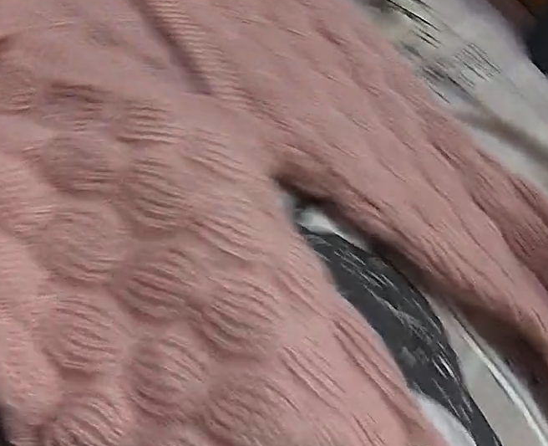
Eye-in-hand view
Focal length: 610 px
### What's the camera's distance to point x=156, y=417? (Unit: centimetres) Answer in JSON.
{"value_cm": 14.8}

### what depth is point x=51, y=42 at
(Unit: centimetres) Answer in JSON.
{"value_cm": 20.7}

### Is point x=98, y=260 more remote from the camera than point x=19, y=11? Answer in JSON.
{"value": false}

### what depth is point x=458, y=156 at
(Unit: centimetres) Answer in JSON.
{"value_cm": 27.8}

